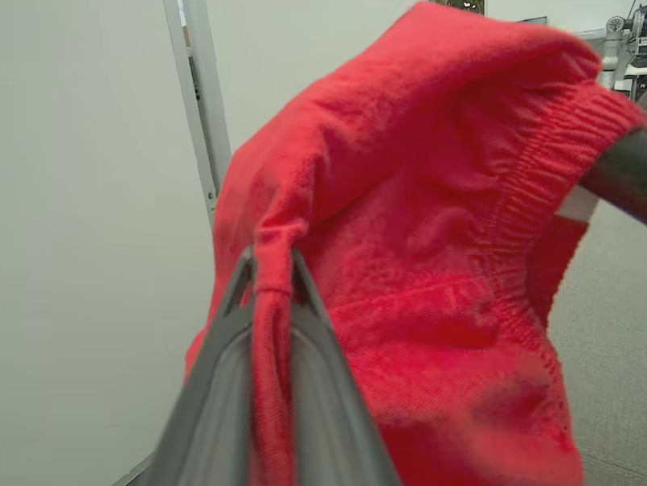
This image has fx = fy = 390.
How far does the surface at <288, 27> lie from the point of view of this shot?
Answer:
Around 81.9 cm.
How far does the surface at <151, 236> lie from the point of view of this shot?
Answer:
Around 63.3 cm.
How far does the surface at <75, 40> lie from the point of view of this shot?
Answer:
Around 48.9 cm.
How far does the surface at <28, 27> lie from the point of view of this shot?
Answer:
Around 43.9 cm.
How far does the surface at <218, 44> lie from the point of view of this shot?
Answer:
Around 68.8 cm.
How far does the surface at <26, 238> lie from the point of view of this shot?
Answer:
Around 47.3 cm.
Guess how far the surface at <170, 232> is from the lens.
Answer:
66.4 cm or so.
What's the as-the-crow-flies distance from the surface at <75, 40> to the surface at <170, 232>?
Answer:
Looks like 31.9 cm.
